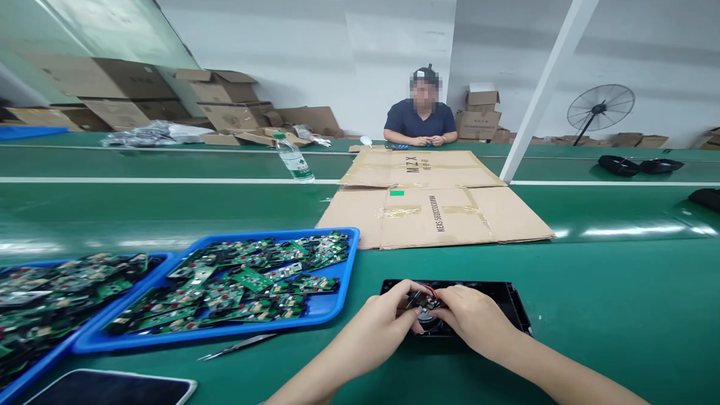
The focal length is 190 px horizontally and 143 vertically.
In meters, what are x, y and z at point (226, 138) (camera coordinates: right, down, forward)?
(-0.715, -0.496, 1.511)

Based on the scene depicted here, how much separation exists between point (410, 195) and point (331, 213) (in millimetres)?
256

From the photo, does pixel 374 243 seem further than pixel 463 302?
Yes

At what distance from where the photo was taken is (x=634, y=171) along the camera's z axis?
21.71 inches

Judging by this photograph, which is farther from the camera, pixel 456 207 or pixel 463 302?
pixel 456 207

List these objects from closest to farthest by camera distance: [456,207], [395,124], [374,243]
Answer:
[374,243], [456,207], [395,124]

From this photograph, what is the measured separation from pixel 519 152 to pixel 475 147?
0.943 metres

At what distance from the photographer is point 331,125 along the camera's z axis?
3139 mm

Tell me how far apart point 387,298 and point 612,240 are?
65.7 centimetres

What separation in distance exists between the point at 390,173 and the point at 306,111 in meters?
2.844

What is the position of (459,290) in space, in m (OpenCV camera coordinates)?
(0.127, 0.160, 0.230)

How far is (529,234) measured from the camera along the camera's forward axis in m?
0.388

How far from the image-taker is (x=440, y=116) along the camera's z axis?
1.305 meters

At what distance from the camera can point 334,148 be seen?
1313 millimetres

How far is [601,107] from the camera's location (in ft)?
4.614

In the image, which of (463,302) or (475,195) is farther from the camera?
(475,195)

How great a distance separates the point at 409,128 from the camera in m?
1.315

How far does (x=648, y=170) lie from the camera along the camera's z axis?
53.6cm

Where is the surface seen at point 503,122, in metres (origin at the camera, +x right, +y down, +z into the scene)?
(2.101, -1.666, 2.410)

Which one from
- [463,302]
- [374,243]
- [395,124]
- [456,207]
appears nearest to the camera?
[463,302]

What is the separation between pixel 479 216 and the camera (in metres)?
0.492

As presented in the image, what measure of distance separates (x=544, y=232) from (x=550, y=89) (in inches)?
21.52

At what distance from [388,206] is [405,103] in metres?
1.103
